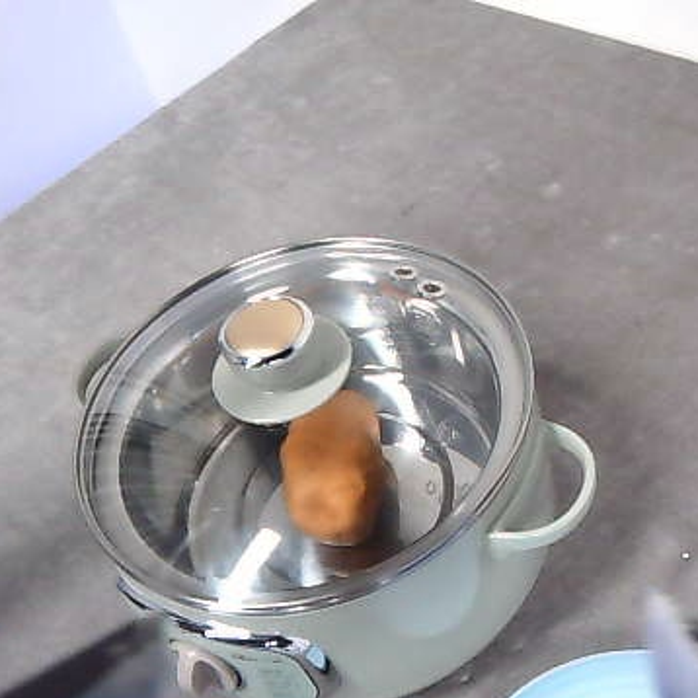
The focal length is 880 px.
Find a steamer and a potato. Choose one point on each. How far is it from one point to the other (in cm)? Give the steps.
Steamer: pixel (361, 595), depth ≈ 39.1 cm
Potato: pixel (336, 470), depth ≈ 46.5 cm
Offset across the image ≈ 5.8 cm
Depth offset = 46.5 − 39.1 = 7.4 cm
Total distance = √(offset across the image² + depth offset²) = √(5.8² + 7.4²) = 9.4 cm
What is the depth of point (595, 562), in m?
0.52
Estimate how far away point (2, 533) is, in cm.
61.0
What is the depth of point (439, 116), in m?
0.81
